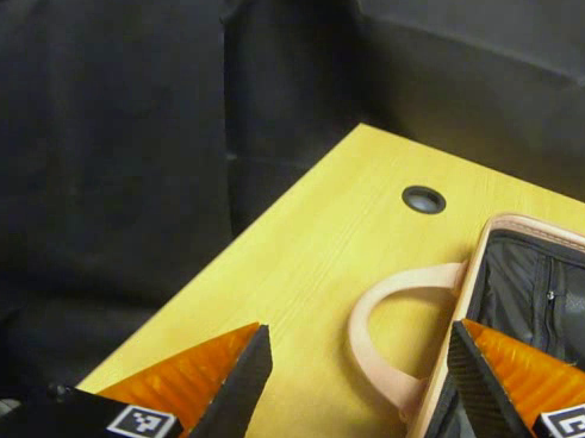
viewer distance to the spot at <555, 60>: 34 cm.
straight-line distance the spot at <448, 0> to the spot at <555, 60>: 16 cm.
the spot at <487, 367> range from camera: 10 cm.
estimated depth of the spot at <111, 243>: 60 cm.
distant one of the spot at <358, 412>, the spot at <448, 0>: The spot at <448, 0>.
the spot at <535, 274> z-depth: 27 cm.
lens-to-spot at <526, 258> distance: 28 cm.
